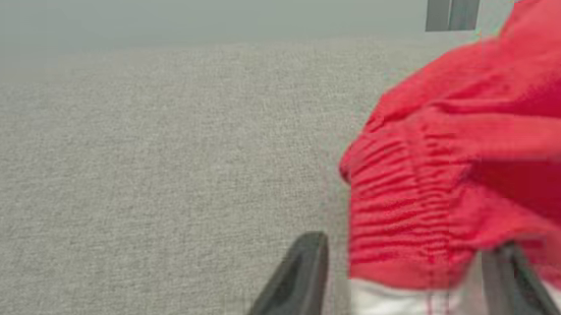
- what is distance of pixel (253,84) to the camera
Spell it out.
- Thirty-three centimetres
- Measure the straight-line distance from pixel (110,251) to pixel (253,84). Spell it out.
- Fifteen centimetres
- Give the depth of pixel (110,251) relative to the camera. Spell it out.
- Twenty-two centimetres
- How far does the camera sit from pixel (177,112)? Spell it out.
- Thirty-one centimetres
- Guess how far pixel (27,244) is from the lens. Spell it out.
- Twenty-three centimetres
- From this vantage point, how far off is pixel (206,180)? Spell it out.
- Twenty-five centimetres
